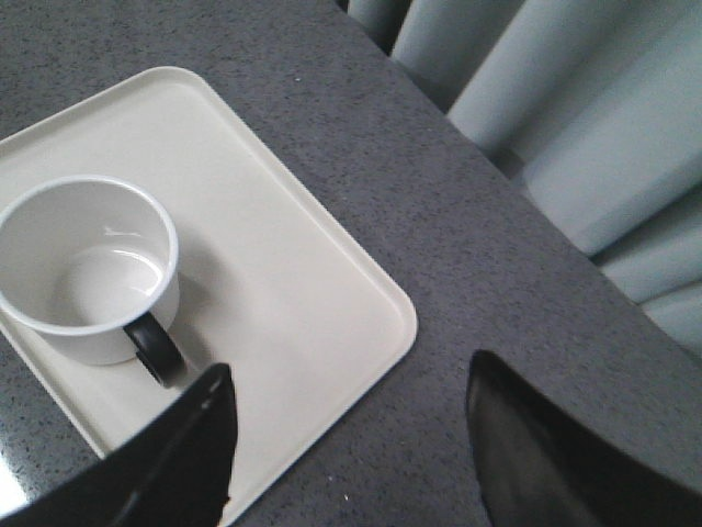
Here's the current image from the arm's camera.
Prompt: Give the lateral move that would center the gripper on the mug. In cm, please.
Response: left: 17.2 cm

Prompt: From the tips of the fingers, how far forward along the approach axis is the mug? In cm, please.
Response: 23.3 cm

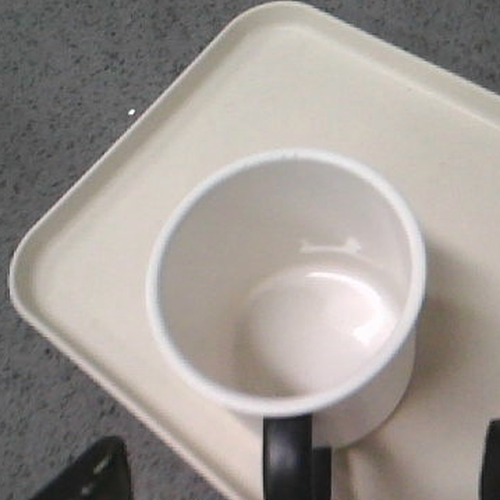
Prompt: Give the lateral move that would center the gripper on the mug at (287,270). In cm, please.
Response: left: 1.1 cm

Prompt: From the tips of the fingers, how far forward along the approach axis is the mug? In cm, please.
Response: 20.5 cm

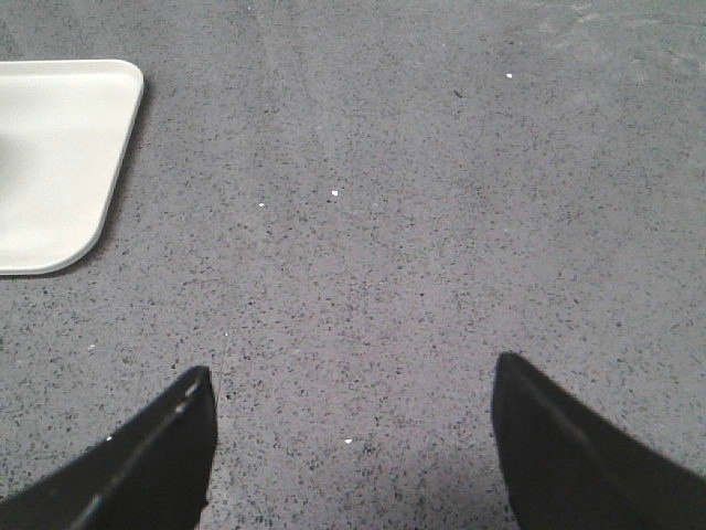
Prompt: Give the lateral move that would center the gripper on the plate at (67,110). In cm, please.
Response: left: 23.5 cm

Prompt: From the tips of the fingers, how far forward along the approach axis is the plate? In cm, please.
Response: 35.8 cm

